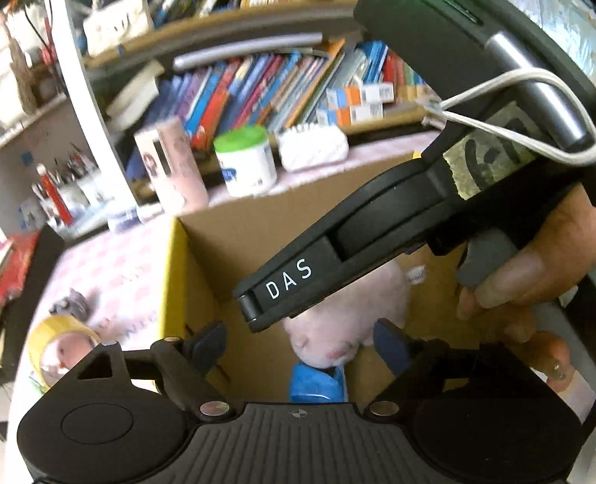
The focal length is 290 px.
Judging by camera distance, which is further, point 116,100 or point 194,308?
point 116,100

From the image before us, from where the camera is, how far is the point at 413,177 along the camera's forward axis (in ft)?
0.283

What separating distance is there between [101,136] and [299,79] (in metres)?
0.411

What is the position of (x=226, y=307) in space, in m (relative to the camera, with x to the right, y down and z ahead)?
(-0.076, 0.069, 0.296)

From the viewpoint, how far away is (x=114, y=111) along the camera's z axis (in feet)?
1.424

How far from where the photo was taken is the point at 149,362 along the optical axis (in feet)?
0.266

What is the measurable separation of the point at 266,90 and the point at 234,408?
605 mm

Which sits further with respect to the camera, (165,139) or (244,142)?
(244,142)

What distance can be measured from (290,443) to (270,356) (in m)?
0.210

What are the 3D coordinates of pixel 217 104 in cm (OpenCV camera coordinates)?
(-16.2, -28.0, 52.5)

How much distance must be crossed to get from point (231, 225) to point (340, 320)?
12.6 cm

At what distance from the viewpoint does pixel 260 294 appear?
0.112 meters

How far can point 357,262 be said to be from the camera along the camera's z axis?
0.091 metres

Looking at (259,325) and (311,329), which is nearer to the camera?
(259,325)

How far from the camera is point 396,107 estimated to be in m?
0.627

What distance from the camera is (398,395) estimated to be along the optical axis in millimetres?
64

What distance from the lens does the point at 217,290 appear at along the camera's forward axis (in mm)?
288

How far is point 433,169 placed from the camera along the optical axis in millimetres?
87

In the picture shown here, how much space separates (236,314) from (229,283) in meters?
0.034

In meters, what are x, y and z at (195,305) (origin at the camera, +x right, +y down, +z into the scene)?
(-0.080, 0.049, 0.211)

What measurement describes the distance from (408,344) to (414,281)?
0.449 feet

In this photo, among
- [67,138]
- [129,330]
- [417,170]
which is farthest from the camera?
[67,138]

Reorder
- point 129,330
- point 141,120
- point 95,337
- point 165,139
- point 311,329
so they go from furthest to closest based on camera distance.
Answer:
point 141,120, point 165,139, point 129,330, point 95,337, point 311,329
